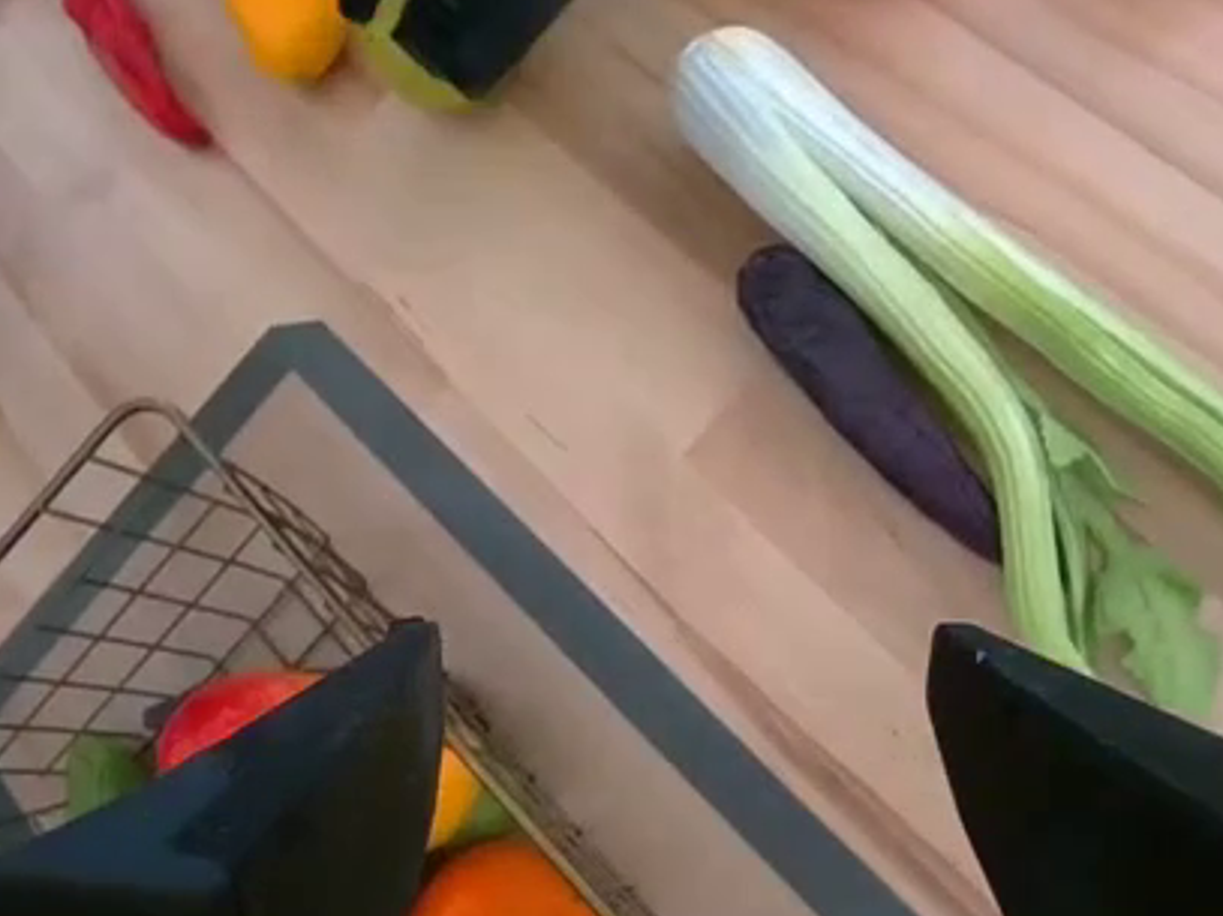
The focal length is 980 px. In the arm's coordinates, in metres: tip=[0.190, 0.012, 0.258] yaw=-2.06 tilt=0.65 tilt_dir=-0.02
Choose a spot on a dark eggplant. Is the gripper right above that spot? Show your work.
Dark eggplant: pixel (875, 397)
Going straight down, the gripper lands at: (878, 691)
Offset right in the image: about 0.006 m
Offset up in the image: about 0.105 m
Image right, in the arm's axes = (cos(yaw), sin(yaw)) = (cos(-2.06), sin(-2.06)) = (-0.470, -0.883)
Image up, in the arm's axes = (-sin(yaw), cos(yaw)) = (0.883, -0.470)
Move = offset right * image right + offset up * image up = 0.006 * (-0.470, -0.883) + 0.105 * (0.883, -0.470) = (0.090, -0.055) m
Goal = tip + move = (0.190, 0.012) + (0.090, -0.055) = (0.280, -0.043) m
Length of the move = sqrt(0.090^2 + (-0.055)^2) = 0.105 m
Lined up (within 0.02 m)? 0.105 >= 0.02, so no
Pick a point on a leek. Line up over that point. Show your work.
Leek: pixel (942, 349)
Going straight down, the gripper lands at: (878, 691)
Offset right in the image: about 0.031 m
Offset up in the image: about 0.119 m
Image right, in the arm's axes = (cos(yaw), sin(yaw)) = (cos(-2.06), sin(-2.06)) = (-0.470, -0.883)
Image up, in the arm's axes = (-sin(yaw), cos(yaw)) = (0.883, -0.470)
Move = offset right * image right + offset up * image up = 0.031 * (-0.470, -0.883) + 0.119 * (0.883, -0.470) = (0.091, -0.083) m
Goal = tip + move = (0.190, 0.012) + (0.091, -0.083) = (0.281, -0.071) m
Length of the move = sqrt(0.091^2 + (-0.083)^2) = 0.123 m
Already lined up (within 0.02 m)? 0.123 >= 0.02, so no
